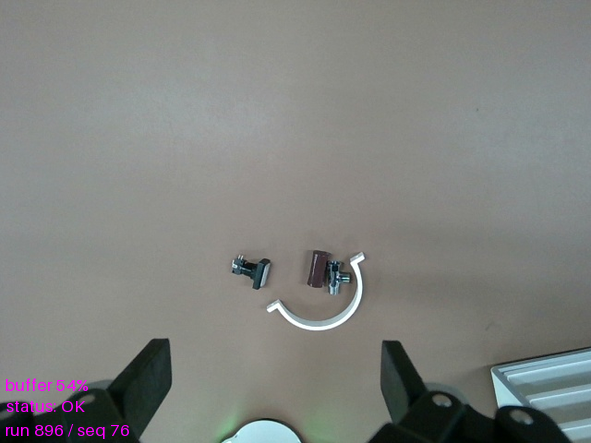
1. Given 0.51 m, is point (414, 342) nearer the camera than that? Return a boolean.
false
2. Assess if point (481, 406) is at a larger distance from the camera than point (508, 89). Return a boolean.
true
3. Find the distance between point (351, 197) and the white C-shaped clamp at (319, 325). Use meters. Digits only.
0.238
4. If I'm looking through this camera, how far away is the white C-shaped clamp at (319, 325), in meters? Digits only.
0.652
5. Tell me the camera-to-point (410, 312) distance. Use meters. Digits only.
0.652
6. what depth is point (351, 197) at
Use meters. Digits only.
0.622
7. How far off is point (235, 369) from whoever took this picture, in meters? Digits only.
0.689
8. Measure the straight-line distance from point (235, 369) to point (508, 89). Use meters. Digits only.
0.691
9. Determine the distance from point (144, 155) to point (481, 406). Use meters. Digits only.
0.780
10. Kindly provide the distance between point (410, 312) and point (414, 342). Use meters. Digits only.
0.061
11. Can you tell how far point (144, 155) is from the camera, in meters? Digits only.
0.627
